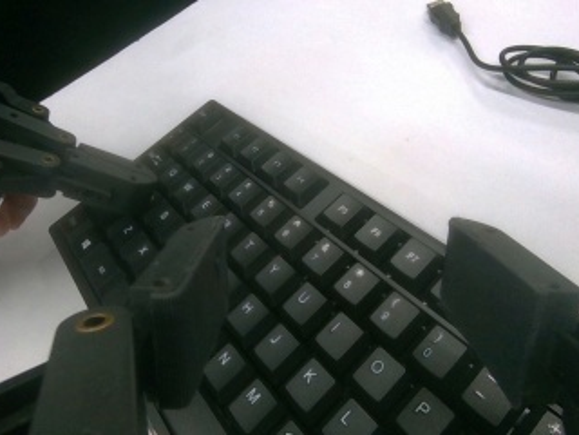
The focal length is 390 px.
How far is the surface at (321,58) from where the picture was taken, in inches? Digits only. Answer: 11.4
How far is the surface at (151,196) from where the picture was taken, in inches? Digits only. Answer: 8.5
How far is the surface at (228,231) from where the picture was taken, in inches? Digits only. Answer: 7.3
